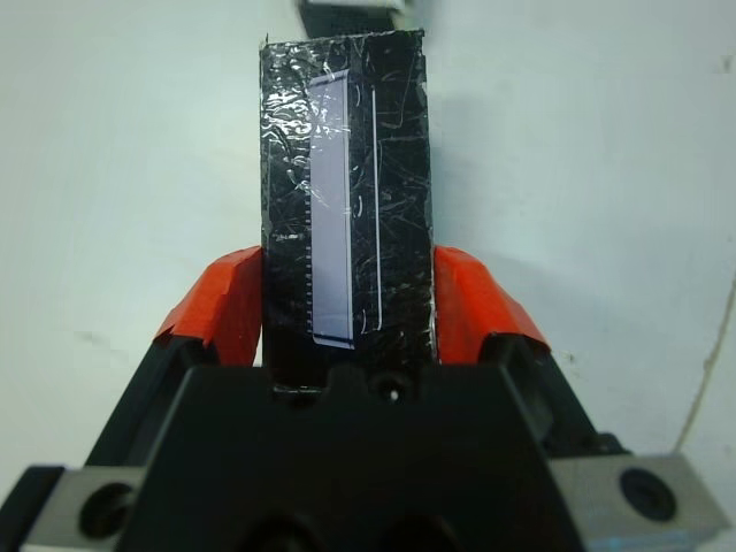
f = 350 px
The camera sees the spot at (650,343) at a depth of 0.150 m.
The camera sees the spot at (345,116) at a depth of 0.115 m.
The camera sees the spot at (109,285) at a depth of 0.156 m.
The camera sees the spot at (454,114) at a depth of 0.157 m.
